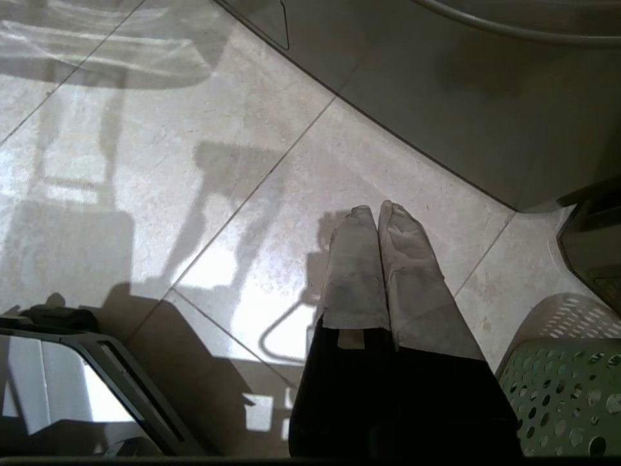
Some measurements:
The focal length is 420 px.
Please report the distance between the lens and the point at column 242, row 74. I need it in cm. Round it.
It's 67 centimetres away.
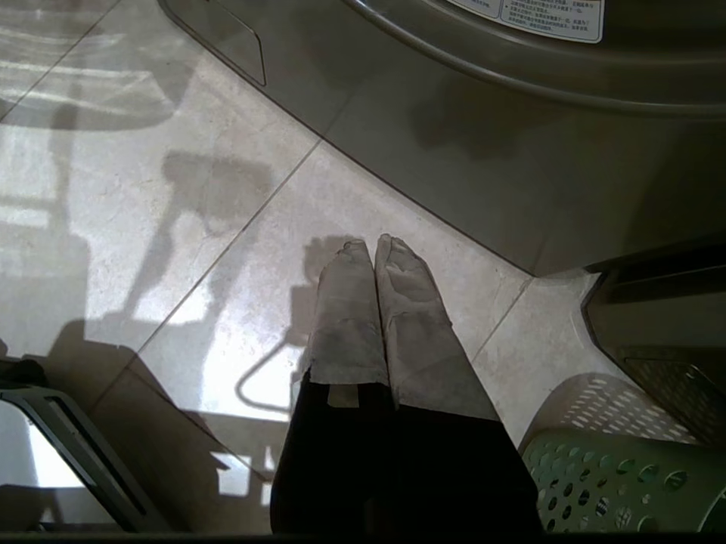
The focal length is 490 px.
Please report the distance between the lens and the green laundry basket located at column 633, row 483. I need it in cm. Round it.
It's 41 centimetres away.
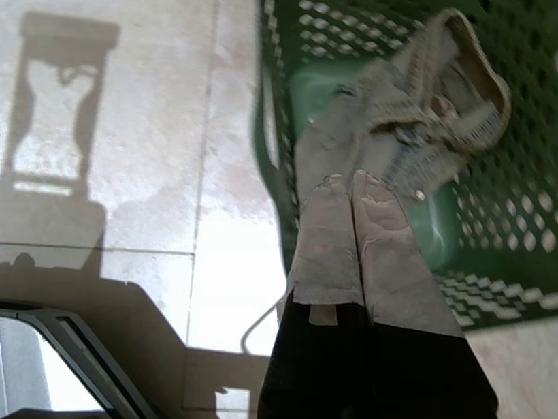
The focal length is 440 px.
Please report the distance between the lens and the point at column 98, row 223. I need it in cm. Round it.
It's 66 centimetres away.
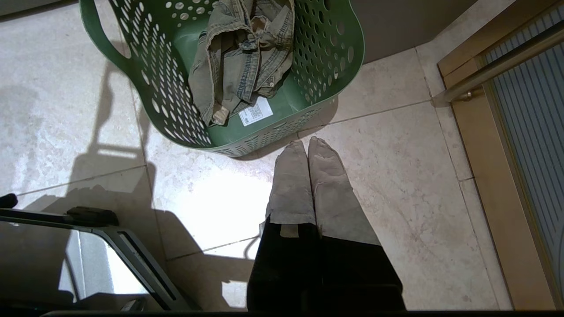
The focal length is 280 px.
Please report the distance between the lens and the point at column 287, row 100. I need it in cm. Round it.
It's 67 centimetres away.
